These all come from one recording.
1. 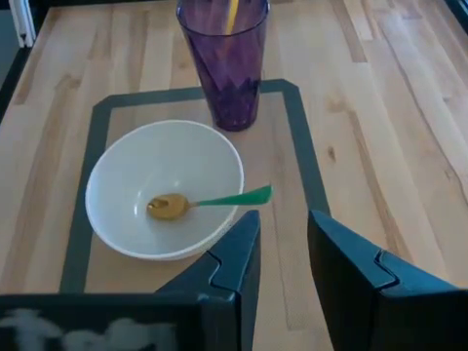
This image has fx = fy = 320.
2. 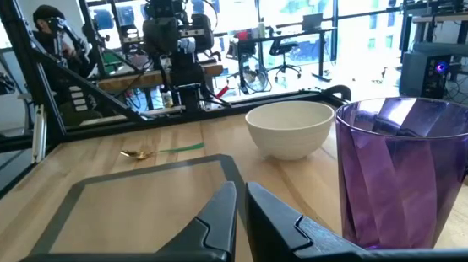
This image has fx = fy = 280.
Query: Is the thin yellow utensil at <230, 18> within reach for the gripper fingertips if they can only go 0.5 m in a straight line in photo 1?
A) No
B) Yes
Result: B
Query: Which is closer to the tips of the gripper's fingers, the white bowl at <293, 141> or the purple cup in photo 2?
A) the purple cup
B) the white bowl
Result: A
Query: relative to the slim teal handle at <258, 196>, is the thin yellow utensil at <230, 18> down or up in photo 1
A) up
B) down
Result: A
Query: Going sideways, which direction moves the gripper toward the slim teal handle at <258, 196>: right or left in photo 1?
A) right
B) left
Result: B
